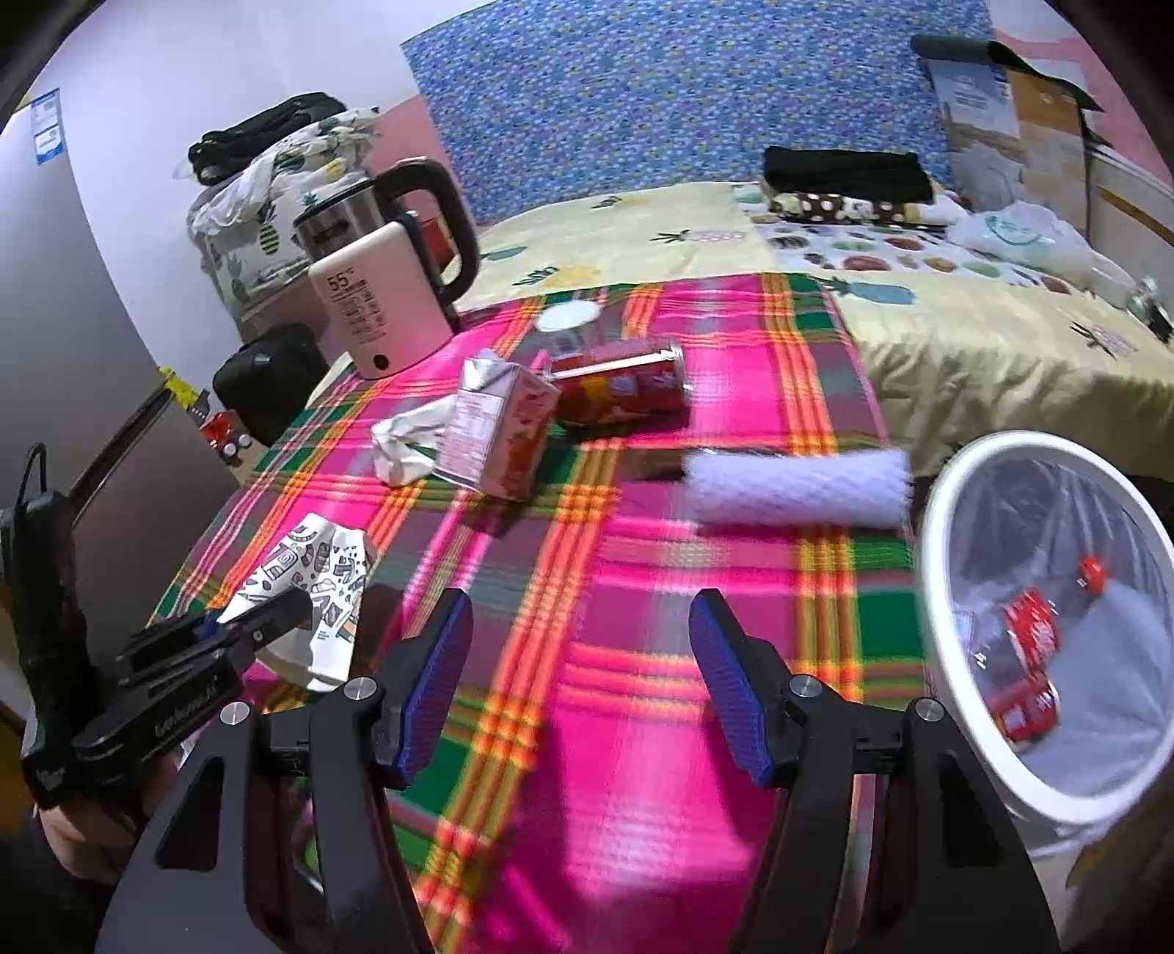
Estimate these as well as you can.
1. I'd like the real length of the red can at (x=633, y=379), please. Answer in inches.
It comes to about 3.0 inches.
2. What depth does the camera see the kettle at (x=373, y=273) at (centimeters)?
Roughly 39.5 centimeters from the viewpoint.
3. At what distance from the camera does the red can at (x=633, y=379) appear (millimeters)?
257 millimeters, roughly.
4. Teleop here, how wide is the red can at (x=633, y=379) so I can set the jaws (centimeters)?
Around 5.0 centimeters, I'd say.
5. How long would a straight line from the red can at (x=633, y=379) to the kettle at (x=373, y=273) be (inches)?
That's roughly 12.6 inches.
